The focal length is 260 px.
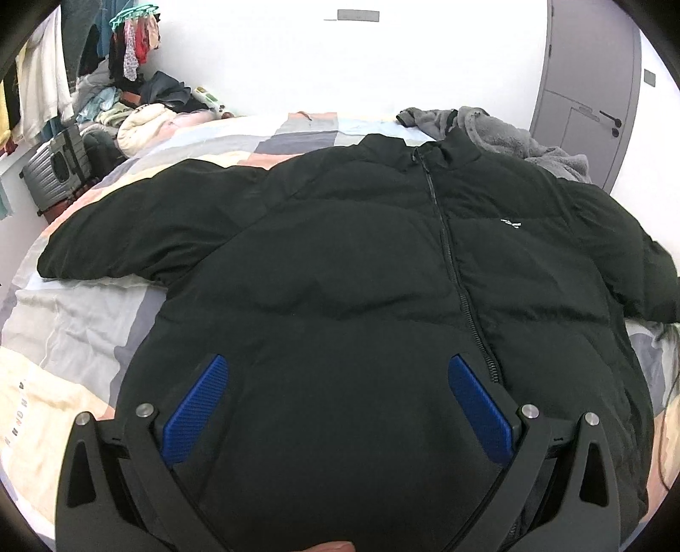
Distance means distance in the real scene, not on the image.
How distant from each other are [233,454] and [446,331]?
6.25 inches

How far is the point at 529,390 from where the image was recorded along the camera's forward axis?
0.133 metres

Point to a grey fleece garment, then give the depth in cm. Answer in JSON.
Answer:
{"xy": [510, 136], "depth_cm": 43.7}

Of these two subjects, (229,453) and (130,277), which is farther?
(130,277)

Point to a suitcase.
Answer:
(55, 170)

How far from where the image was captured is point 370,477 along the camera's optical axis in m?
0.104

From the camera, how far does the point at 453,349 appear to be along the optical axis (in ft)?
0.538

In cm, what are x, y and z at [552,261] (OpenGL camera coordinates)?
(23.6, 2.1, -21.4)

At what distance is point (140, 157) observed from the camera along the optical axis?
23.30 inches

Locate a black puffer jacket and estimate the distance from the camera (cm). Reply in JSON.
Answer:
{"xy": [361, 255], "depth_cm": 22.0}

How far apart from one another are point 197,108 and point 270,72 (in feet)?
1.726

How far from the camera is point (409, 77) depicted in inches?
48.15

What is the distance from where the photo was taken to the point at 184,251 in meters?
0.223

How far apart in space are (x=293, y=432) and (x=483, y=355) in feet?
0.449

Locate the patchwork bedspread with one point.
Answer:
(77, 331)

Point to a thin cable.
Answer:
[667,404]

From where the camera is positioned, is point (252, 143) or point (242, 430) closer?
point (242, 430)

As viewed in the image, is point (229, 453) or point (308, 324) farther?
point (308, 324)

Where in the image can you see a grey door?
(595, 85)

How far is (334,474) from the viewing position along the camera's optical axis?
0.106m

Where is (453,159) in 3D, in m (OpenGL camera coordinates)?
(0.177, 0.183, -0.338)

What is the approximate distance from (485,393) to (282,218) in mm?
236

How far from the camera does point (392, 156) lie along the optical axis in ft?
1.171
